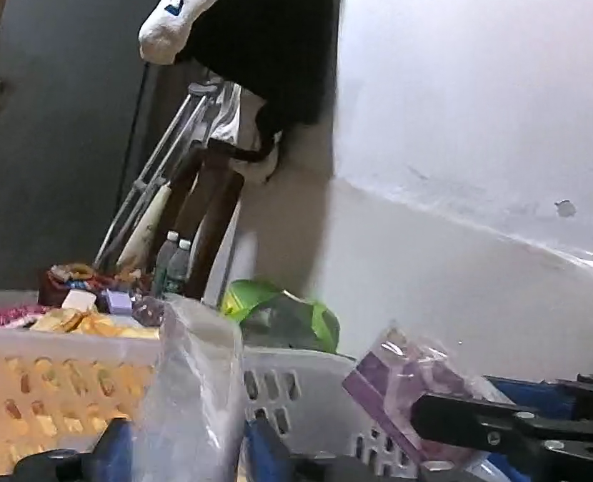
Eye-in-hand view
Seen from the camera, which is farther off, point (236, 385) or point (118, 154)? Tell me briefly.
It would be point (118, 154).
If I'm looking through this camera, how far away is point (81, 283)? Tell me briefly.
Looks like 155.7 centimetres.
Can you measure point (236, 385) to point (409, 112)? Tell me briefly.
~106.2 centimetres
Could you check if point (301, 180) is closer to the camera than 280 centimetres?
Yes.
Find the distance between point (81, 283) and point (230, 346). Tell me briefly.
Close to 155.3 centimetres.
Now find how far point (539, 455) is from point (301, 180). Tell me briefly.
My estimate is 126.6 centimetres.
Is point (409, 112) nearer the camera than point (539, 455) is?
No.
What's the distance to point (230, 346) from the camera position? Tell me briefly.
Roughly 14.9 centimetres.
